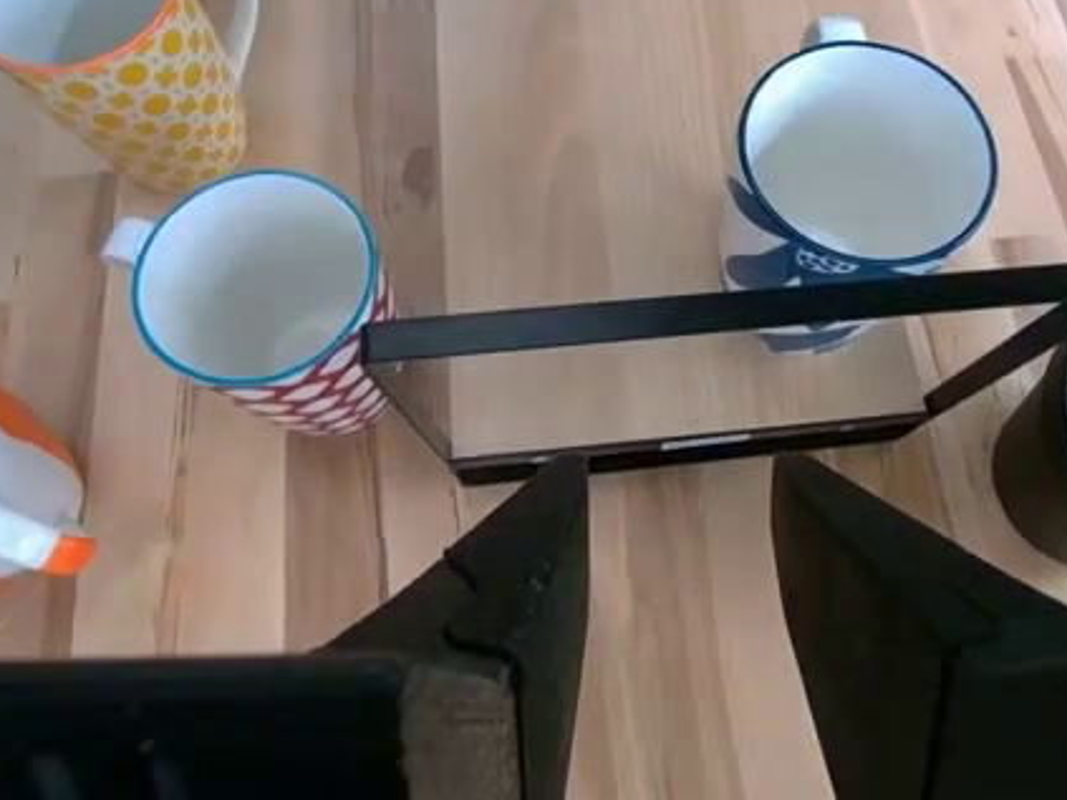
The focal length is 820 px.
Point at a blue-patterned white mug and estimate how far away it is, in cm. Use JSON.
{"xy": [863, 177], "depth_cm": 28.0}
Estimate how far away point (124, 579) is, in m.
0.352
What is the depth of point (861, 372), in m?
0.350
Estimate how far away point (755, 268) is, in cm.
27.9
